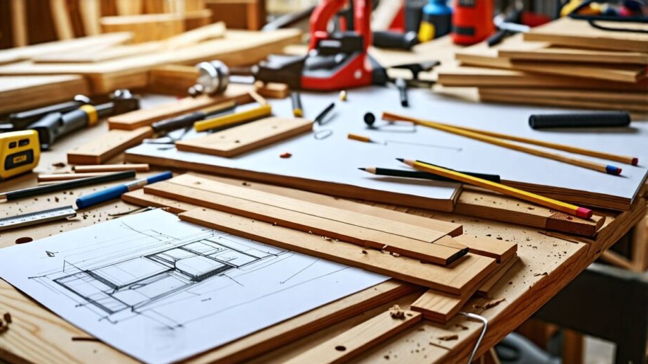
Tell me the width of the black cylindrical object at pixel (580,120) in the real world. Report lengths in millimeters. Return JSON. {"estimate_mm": 14}
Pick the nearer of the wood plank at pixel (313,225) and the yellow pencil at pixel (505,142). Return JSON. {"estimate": "wood plank"}
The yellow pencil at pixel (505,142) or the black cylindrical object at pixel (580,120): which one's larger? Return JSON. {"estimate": "yellow pencil"}
